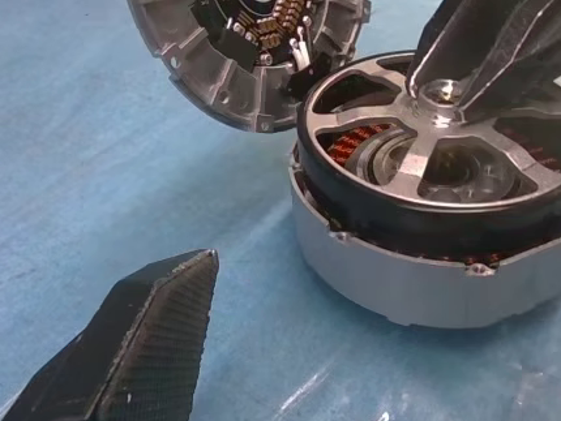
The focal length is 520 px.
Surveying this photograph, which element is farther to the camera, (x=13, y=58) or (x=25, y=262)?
(x=13, y=58)

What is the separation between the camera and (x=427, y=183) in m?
0.127

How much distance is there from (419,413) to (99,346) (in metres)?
0.089

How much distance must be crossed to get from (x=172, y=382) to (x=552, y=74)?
11.8 cm

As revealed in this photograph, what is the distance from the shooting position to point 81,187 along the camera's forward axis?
0.204m

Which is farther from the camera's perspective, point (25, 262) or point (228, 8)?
point (25, 262)

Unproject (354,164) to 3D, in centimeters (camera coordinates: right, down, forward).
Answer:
(1.9, -1.2, 13.4)

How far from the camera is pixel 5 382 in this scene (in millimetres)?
145

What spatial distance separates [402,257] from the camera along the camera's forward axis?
11.8 cm

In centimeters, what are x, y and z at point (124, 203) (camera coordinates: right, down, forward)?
(-5.6, -0.2, 19.4)

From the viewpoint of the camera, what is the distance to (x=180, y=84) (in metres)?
0.136

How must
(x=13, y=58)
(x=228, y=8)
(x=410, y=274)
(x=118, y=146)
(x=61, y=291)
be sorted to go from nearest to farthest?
(x=410, y=274) → (x=228, y=8) → (x=61, y=291) → (x=118, y=146) → (x=13, y=58)

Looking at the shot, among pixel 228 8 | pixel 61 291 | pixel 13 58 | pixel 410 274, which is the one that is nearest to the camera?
pixel 410 274

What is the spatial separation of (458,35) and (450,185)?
0.147 ft

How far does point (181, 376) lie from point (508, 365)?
93 mm

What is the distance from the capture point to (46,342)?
0.505 ft

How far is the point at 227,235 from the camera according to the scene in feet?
0.587

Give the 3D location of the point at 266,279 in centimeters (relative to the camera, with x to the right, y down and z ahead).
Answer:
(-0.4, 2.2, 16.4)

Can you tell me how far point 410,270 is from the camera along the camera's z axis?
11.9 centimetres

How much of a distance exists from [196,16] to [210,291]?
7.4 centimetres

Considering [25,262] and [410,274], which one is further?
[25,262]

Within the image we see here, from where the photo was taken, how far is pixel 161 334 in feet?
0.255

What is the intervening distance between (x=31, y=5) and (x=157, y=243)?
0.838ft
